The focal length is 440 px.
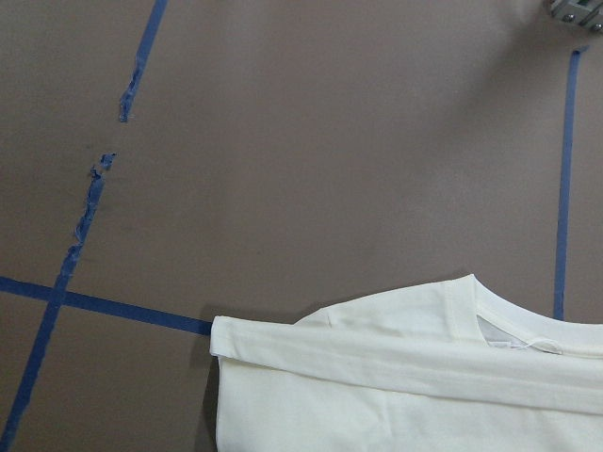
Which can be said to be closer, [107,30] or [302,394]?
[302,394]

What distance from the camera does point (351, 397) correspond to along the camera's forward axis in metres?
0.332

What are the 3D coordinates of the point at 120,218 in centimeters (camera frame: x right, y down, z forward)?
(-13.8, -0.7, 33.4)

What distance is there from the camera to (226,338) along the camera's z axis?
1.066ft

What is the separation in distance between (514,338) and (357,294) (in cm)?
13.9

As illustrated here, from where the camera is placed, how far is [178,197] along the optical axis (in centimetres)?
34.5

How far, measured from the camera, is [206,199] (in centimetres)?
34.8

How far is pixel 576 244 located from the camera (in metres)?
0.397

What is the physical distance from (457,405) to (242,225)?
22.0 cm

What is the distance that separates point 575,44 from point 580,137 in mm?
104

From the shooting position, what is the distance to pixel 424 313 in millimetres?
356

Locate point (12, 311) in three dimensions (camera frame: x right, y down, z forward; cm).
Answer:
(-20.4, 5.8, 30.8)

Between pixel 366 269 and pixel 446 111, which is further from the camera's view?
pixel 446 111

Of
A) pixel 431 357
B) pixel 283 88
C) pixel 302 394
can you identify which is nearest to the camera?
pixel 302 394

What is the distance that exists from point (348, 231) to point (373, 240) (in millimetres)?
23

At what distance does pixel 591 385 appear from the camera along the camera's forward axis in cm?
36.5

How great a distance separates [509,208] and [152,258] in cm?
30.8

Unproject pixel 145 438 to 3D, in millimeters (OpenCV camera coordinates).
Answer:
(-109, 146, 304)

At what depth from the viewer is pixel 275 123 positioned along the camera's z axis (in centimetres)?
37.3

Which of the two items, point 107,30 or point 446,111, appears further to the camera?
point 446,111

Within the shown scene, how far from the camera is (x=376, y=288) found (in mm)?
355

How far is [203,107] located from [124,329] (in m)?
0.186

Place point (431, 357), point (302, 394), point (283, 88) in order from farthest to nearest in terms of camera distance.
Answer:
point (283, 88), point (431, 357), point (302, 394)
